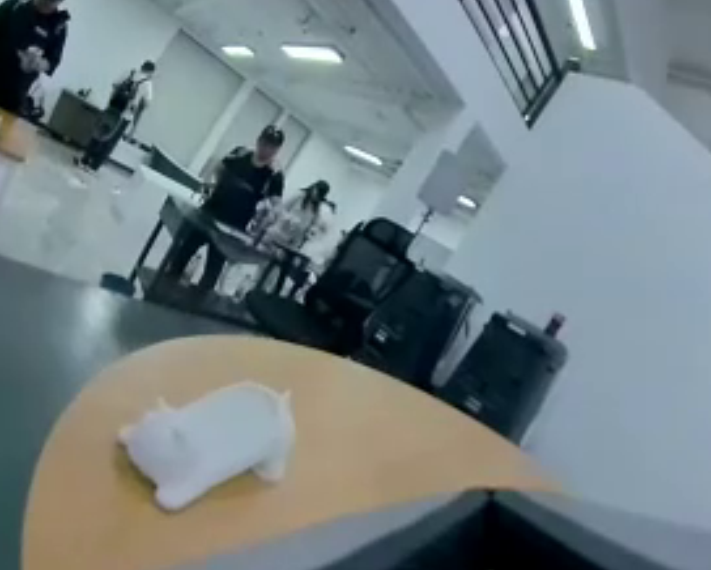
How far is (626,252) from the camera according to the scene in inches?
110.99

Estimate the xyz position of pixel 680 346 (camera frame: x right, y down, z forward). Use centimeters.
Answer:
(249.5, 47.8, 236.5)

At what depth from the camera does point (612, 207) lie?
118.21 inches

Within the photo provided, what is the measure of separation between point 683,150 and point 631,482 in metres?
3.093

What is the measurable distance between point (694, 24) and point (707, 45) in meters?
0.460

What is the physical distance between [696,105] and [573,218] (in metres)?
5.623

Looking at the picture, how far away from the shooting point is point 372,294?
2.341 metres

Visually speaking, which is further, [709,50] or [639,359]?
[709,50]

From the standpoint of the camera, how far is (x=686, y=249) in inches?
100.29

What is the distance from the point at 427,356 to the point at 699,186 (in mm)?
2912

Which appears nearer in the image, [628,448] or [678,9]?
[628,448]

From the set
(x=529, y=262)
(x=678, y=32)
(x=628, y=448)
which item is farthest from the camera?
(x=678, y=32)

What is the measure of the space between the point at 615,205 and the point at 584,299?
968mm

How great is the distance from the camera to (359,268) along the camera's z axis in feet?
7.971

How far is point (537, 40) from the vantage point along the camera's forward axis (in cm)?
371.2

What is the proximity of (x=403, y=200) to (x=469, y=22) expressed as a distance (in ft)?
5.109

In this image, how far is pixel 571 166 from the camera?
3363 mm

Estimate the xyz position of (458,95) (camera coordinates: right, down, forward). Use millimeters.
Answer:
(801, -1608, 3065)

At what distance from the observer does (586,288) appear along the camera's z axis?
290.7 cm

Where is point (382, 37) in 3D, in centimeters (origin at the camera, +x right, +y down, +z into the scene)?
(16.0, -233.0, 343.8)

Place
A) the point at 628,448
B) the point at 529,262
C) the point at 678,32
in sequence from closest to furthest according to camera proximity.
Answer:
the point at 628,448, the point at 529,262, the point at 678,32

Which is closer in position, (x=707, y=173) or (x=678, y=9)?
(x=707, y=173)

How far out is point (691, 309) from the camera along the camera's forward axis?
7.860ft
